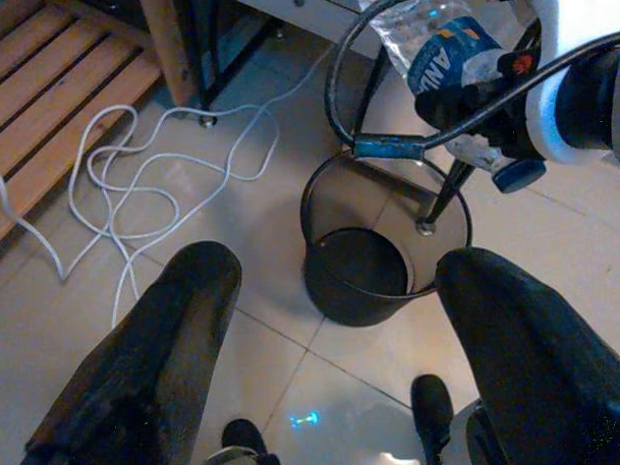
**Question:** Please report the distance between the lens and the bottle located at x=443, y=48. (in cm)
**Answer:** 28.1 centimetres

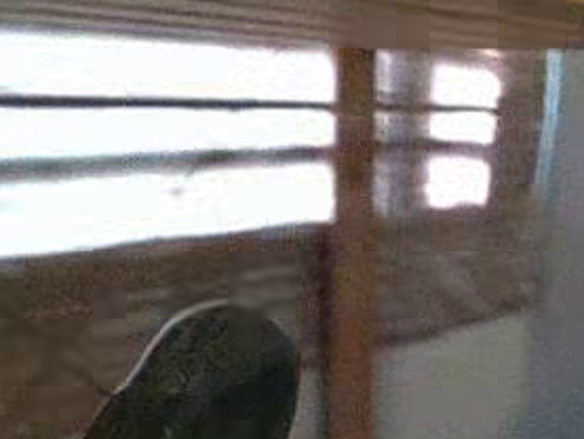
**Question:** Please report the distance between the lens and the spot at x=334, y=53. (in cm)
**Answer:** 97.8 centimetres

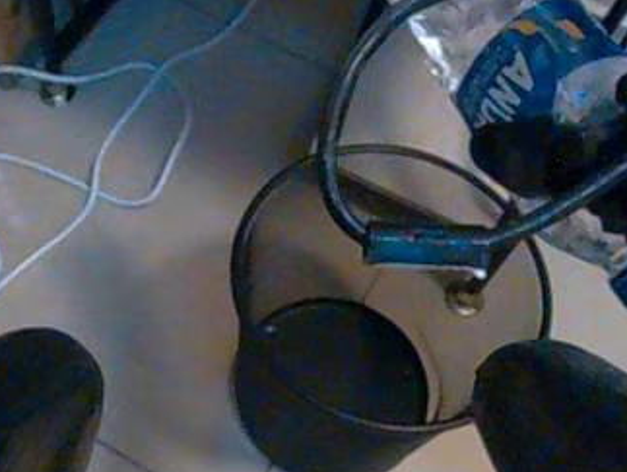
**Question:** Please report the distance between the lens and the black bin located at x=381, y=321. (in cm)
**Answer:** 84.3 centimetres

